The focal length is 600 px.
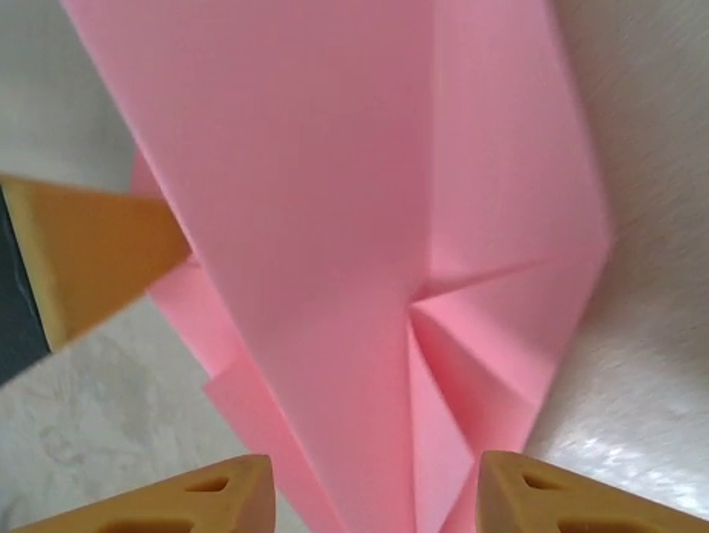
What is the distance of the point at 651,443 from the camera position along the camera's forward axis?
112 mm

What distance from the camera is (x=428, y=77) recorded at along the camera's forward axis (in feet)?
0.411

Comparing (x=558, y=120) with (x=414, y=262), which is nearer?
(x=558, y=120)

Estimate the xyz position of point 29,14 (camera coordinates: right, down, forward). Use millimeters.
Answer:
(-134, -104, 252)

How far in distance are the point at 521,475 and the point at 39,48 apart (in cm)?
25.7

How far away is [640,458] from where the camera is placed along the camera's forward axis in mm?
113

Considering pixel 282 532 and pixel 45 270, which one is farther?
pixel 282 532

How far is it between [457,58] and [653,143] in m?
0.042

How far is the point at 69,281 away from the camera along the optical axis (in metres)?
0.128

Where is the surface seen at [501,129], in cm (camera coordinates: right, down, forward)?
(2.9, -2.7, 11.9)

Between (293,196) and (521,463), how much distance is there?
6.7cm

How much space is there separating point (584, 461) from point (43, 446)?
308 mm

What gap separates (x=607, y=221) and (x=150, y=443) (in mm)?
205

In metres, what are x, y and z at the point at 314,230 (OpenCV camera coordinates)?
(-0.008, -0.008, 0.127)

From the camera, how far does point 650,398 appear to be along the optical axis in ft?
0.361

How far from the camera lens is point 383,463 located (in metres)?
0.144

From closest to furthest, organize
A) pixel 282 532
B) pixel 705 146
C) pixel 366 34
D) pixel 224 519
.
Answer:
pixel 224 519 < pixel 705 146 < pixel 366 34 < pixel 282 532

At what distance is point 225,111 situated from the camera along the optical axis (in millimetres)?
114

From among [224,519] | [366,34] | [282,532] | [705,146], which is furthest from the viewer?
[282,532]

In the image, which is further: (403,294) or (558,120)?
(403,294)

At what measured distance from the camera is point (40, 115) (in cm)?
26.1

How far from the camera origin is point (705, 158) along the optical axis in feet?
0.318

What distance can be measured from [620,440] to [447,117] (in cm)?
7.3
